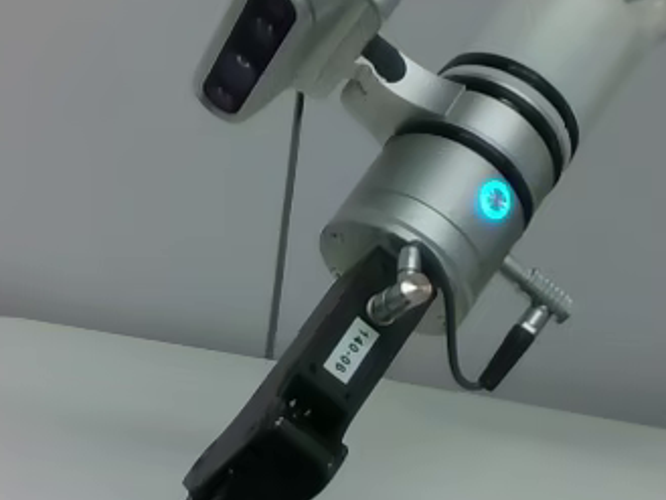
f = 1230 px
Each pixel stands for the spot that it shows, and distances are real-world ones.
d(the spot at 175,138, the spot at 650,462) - 37.2 centimeters.
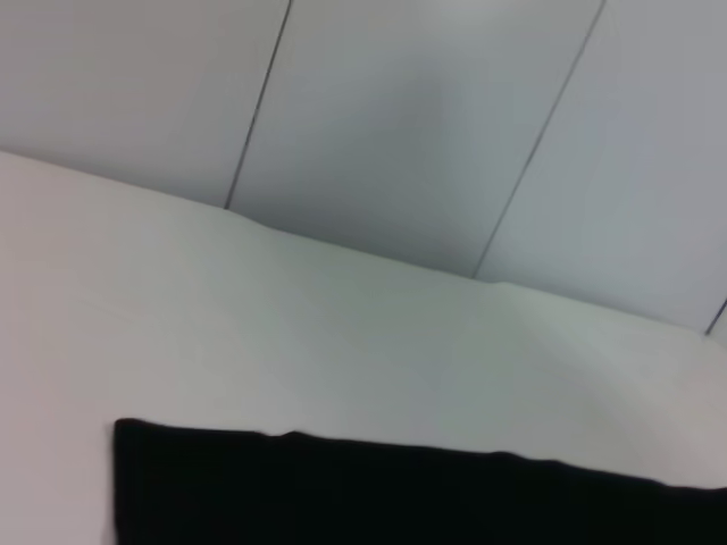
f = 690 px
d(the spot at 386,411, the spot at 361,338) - 11.3 centimeters.
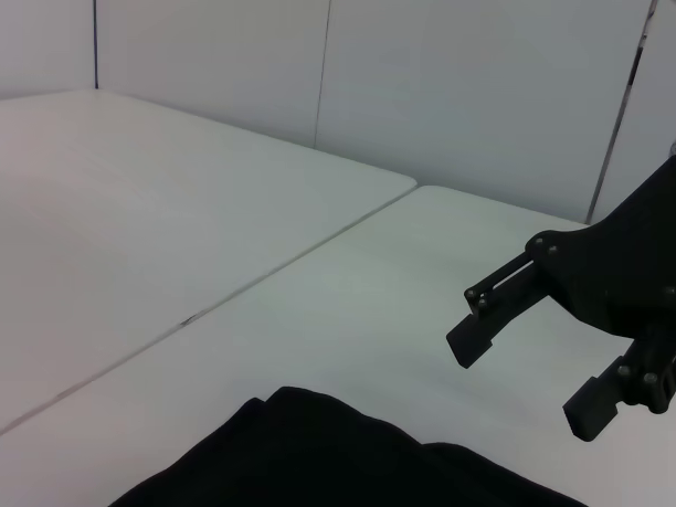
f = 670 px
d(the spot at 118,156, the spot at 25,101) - 26.9 centimeters.
